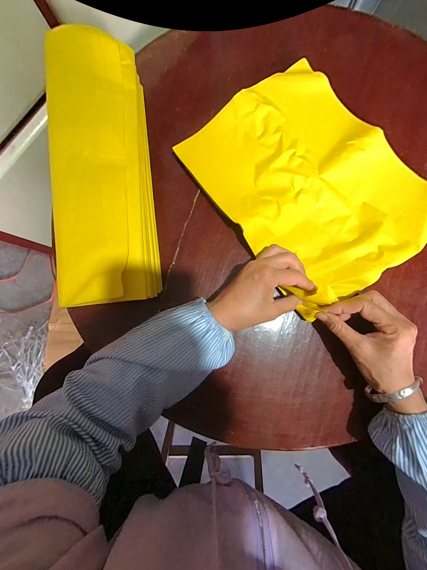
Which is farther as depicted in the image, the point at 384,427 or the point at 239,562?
the point at 384,427

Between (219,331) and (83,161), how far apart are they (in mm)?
268

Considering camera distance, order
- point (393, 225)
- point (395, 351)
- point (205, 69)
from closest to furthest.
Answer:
point (395, 351)
point (393, 225)
point (205, 69)

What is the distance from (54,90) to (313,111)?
1.195ft

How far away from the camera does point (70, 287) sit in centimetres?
25.0

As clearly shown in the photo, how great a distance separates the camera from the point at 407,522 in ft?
0.818

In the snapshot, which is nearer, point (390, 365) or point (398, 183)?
point (390, 365)

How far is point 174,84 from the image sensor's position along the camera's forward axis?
36.1 centimetres

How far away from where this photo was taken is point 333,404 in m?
0.309

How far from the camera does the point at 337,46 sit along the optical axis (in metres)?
0.354

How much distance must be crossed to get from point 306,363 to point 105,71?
0.489m

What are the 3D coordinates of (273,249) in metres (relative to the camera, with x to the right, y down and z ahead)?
(0.086, -0.051, 0.296)

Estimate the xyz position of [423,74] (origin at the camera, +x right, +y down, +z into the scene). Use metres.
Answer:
(0.346, -0.347, 0.345)

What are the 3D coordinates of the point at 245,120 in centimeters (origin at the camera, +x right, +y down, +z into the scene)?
(5.1, -25.7, 32.7)

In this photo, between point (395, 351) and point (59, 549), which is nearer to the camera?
point (59, 549)

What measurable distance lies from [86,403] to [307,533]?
0.919 feet

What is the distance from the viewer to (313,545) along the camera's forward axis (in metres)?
0.217

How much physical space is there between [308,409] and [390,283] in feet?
0.752

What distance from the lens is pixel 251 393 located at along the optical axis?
1.026ft

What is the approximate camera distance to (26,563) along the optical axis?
0.408ft

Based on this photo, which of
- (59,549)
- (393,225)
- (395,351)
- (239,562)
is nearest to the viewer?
(59,549)

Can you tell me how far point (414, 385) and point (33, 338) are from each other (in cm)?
109.6

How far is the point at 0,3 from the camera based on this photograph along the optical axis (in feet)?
0.869
